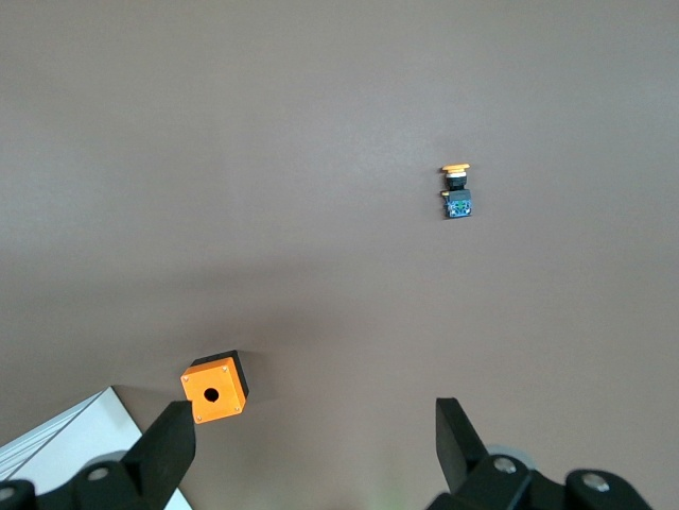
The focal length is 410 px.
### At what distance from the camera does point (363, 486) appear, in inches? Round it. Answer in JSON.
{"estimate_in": 28}

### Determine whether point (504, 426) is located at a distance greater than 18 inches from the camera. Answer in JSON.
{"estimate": true}

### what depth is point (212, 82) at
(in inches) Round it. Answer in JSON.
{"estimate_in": 23}

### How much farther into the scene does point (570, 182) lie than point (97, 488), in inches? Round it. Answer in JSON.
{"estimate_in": 21}

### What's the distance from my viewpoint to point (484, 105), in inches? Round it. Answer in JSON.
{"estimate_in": 24}

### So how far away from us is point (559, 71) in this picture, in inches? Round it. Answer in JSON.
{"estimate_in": 24}

